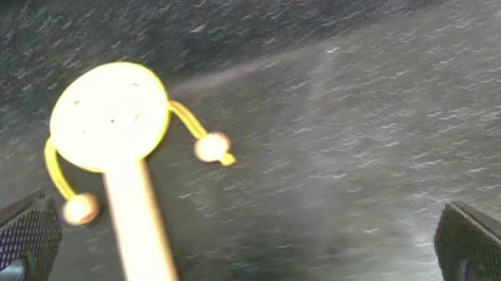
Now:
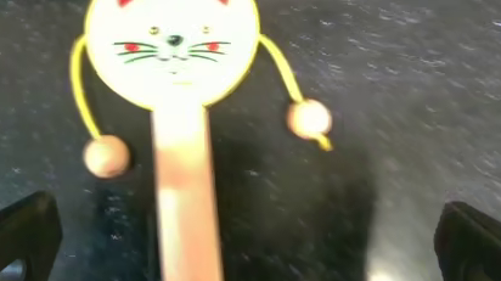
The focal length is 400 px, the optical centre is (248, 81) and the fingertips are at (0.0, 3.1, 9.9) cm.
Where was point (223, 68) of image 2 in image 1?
[148, 129]
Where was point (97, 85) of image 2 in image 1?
[66, 167]
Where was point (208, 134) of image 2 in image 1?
[147, 175]
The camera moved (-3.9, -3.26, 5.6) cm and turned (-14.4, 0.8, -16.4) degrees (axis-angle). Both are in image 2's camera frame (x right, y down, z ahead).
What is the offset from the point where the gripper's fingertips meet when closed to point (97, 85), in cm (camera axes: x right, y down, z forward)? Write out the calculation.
Same point in image 1: (66, 167)
Lens distortion: small
With the camera's turn undone = (66, 167) rotated by (14.4, -0.8, 16.4) degrees = (58, 11)
Shift in y = 11 - 85 = -74 px
Pixels from centre = 11 - 81 = -70 px
Depth = (focal length * move down - pixels from centre * move ahead) / shift = (400 * (-3.26) - (-70) * 5.6) / (-74) = (-1304 - (-392)) / (-74) = -912 / (-74) = 12.3 cm
Right of the camera = (x - centre x) * depth / focal length = (97 - 248) * 12.3 / 400 = -4.6 cm
Down from the camera = (y - centre y) * depth / focal length = (85 - 81) * 12.3 / 400 = 0.1 cm
From the fingertips = (right, down, depth) - fingertips = (-4.6, 0.1, 12.3) - (0.0, 3.1, 9.9) = (-4.6, -3.0, 2.4) cm
Would closing now pinch that exact spot? no
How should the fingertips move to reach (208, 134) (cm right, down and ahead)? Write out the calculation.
Same point in image 1: (147, 175)
Lens distortion: small
With the camera's turn undone = (147, 175) rotated by (14.4, -0.8, 16.4) degrees = (135, 42)
Shift in y = 42 - 134 = -92 px
Pixels from centre = 42 - 81 = -39 px
Depth = (focal length * move down - pixels from centre * move ahead) / shift = (400 * (-3.26) - (-39) * 5.6) / (-92) = (-1304 - (-218.4)) / (-92) = -1085.6 / (-92) = 11.8 cm
Right of the camera = (x - centre x) * depth / focal length = (208 - 248) * 11.8 / 400 = -1.2 cm
Down from the camera = (y - centre y) * depth / focal length = (134 - 81) * 11.8 / 400 = 1.6 cm
From the fingertips = (right, down, depth) - fingertips = (-1.2, 1.6, 11.8) - (0.0, 3.1, 9.9) = (-1.2, -1.5, 1.9) cm
Would closing now pinch that exact spot? no
